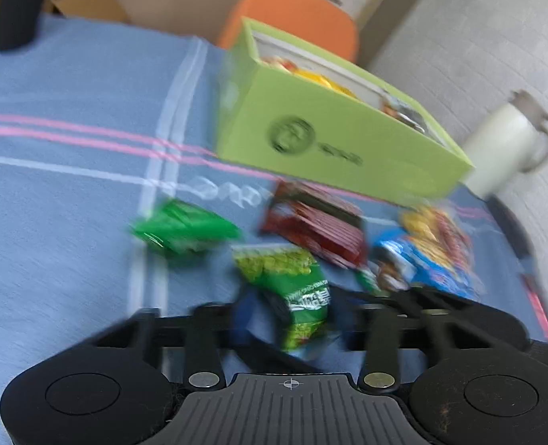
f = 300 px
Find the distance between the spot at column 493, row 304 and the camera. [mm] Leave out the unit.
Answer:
300
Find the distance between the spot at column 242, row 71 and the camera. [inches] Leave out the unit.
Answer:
8.8
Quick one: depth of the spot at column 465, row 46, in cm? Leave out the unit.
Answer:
65.8
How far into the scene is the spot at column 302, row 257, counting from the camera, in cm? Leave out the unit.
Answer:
16.1
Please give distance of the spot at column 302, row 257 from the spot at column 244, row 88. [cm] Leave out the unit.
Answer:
13.0
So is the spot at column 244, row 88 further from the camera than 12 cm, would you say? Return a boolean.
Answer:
True
